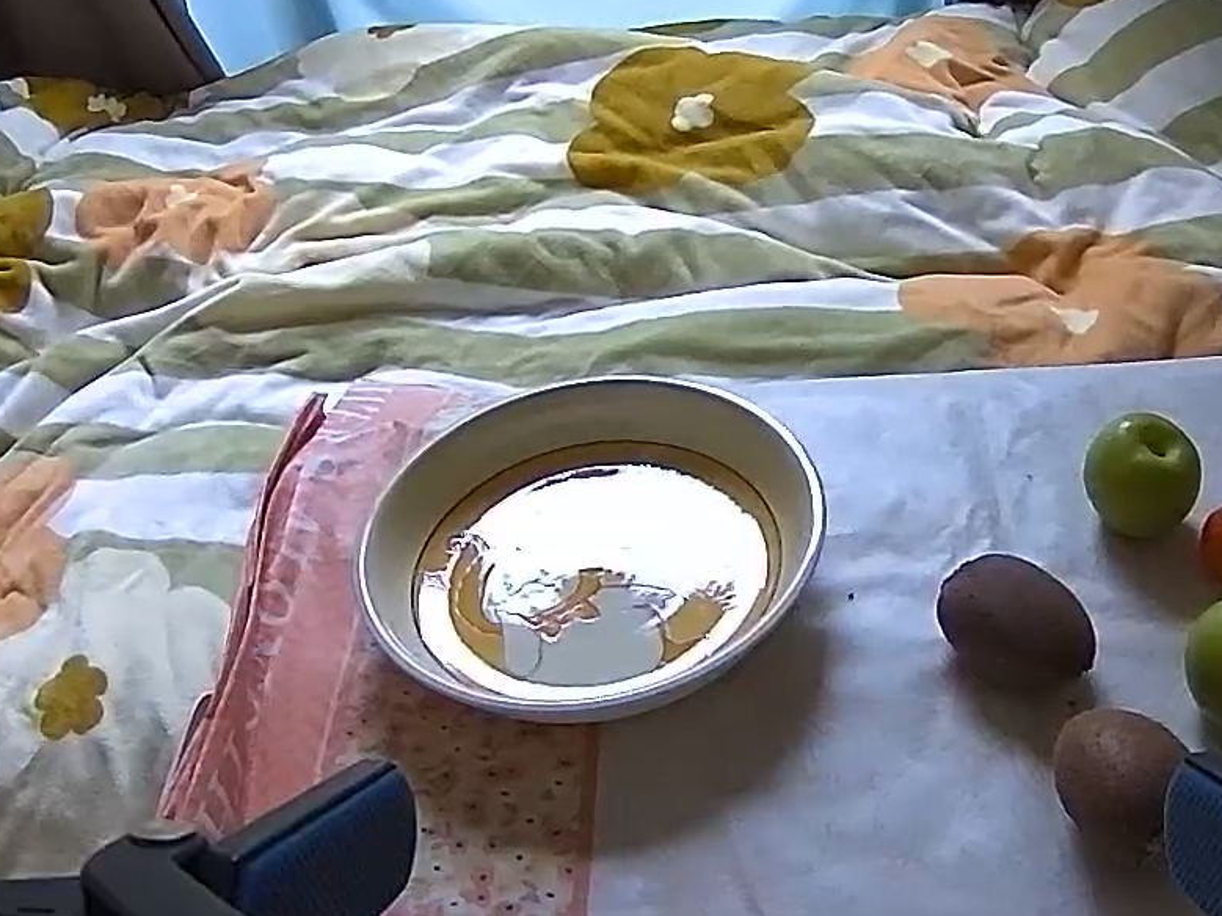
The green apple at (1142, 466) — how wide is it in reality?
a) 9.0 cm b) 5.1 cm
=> b) 5.1 cm
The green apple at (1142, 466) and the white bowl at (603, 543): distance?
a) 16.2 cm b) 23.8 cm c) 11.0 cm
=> b) 23.8 cm
